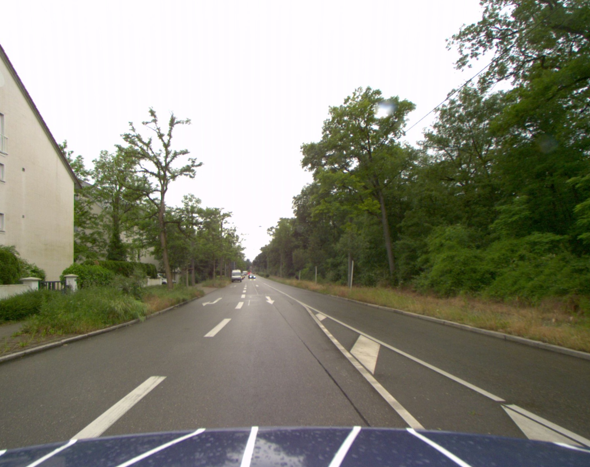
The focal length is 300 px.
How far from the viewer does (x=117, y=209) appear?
2659 centimetres

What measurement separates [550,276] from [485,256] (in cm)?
473

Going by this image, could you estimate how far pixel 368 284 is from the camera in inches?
1251

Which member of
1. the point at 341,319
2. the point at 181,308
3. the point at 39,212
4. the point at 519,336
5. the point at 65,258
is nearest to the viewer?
the point at 519,336

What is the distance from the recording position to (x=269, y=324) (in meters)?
9.42

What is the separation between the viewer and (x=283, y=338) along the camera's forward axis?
24.2 feet

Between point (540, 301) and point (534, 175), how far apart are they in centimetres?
1400

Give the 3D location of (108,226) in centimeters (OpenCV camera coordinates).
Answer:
(-1697, -67, 2575)

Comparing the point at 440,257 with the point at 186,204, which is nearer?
the point at 186,204

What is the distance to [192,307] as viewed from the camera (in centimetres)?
1429

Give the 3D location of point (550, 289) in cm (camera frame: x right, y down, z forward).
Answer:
(1037, 244, 1377)

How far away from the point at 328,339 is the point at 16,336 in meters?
8.26

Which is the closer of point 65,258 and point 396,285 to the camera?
point 65,258

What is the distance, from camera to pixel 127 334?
7.94m

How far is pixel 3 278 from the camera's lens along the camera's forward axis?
9.30 m

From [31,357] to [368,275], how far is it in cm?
2941

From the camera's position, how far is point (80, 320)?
23.1 feet

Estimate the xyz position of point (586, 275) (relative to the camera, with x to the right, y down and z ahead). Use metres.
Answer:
(11.13, 1.76, 13.24)

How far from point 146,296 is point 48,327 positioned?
547 centimetres

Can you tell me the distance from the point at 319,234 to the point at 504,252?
3641cm

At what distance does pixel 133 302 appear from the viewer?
33.8 feet

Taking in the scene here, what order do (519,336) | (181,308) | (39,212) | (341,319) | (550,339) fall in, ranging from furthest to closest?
(39,212), (181,308), (341,319), (519,336), (550,339)

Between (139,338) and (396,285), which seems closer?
(139,338)
